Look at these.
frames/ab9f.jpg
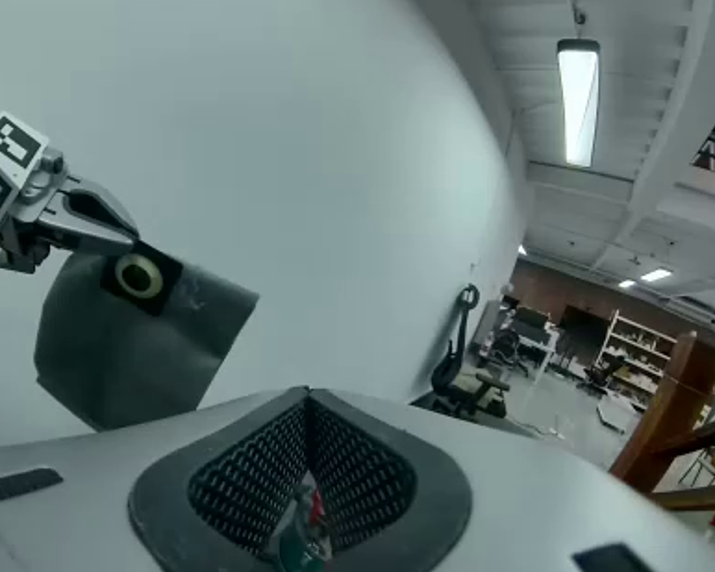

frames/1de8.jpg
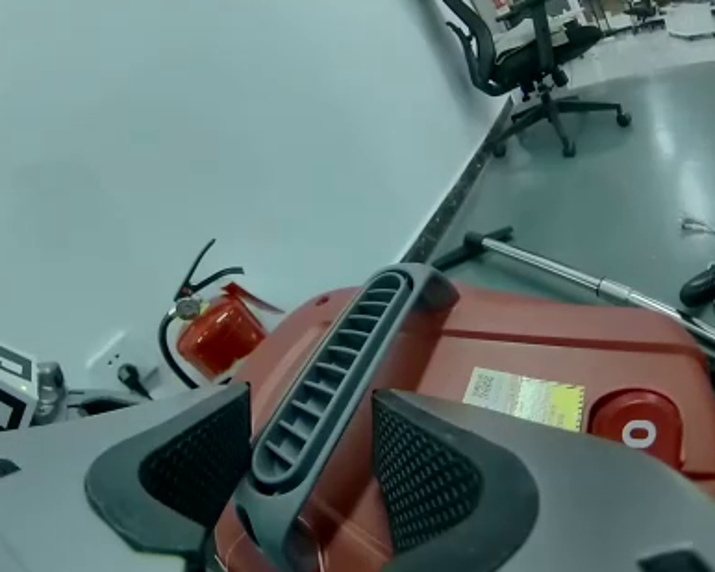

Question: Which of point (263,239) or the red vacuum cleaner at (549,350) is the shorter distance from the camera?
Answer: The red vacuum cleaner at (549,350)

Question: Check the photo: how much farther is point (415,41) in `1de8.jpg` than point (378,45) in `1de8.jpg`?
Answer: 0.5 ft

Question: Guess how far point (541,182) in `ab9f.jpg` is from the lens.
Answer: 8.5 ft

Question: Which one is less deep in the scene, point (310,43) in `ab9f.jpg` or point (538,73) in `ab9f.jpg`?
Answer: Point (310,43) in `ab9f.jpg`

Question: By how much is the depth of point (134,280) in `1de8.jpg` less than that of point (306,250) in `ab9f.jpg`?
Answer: 1.6 ft

